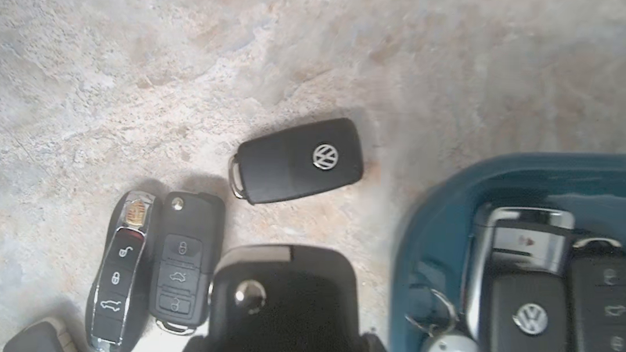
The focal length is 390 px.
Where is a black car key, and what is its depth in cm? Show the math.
Position in the image: (299, 161)
Edge pixels: (287, 129), (303, 196)
Size in pixels = sqrt((303 - 287)^2 + (196 - 129)^2) = 69 px
Actual size: about 3.3 cm
Depth = focal length * actual size / size in pixels = 390 * 3.3 / 69 = 18.7 cm
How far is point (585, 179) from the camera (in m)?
0.19
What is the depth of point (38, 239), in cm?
23.1
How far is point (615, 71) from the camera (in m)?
0.20
